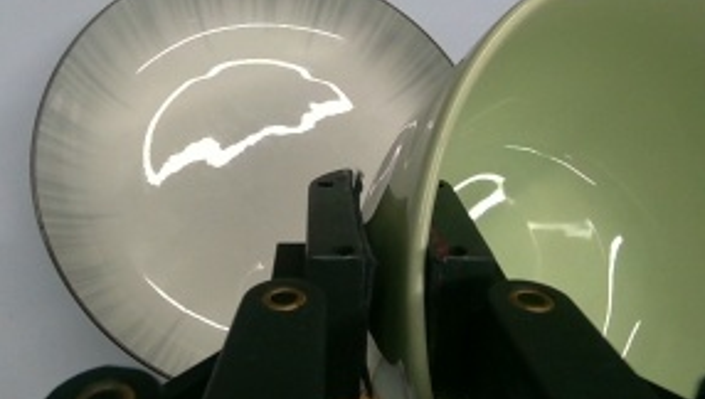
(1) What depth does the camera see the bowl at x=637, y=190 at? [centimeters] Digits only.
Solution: 17.9
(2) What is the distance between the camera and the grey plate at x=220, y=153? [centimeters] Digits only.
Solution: 22.1
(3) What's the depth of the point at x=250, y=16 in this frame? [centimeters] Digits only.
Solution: 23.6
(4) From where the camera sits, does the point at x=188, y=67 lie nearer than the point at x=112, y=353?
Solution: no
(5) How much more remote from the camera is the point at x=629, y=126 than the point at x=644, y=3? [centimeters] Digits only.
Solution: 4.7
